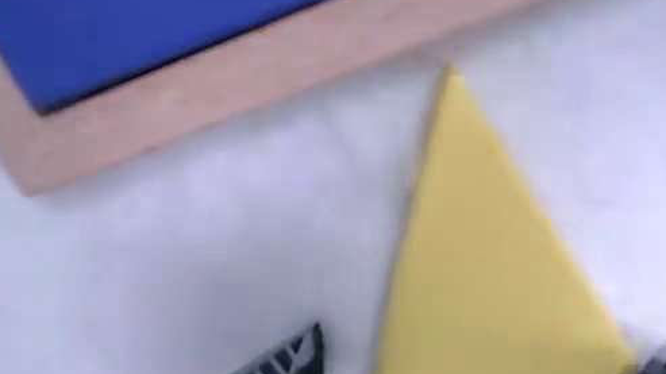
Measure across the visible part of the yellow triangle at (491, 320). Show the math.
Real span ≈ 4.7 cm
Opposite edges: (390, 298), (633, 352)
Apparent span = √((633 − 390)² + (352 − 298)²) = 249 px
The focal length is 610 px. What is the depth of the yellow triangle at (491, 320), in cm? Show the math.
Distance from the camera = focal length × real span ÷ apparent span = 610 × 4.7 ÷ 249 = 11.5 cm
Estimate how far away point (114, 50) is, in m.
0.084
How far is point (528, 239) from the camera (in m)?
0.105
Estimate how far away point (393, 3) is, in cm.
8.2
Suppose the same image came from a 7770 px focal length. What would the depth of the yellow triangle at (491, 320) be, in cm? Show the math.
Distance from the camera = focal length × real span ÷ apparent span = 7770 × 4.7 ÷ 249 = 146.7 cm
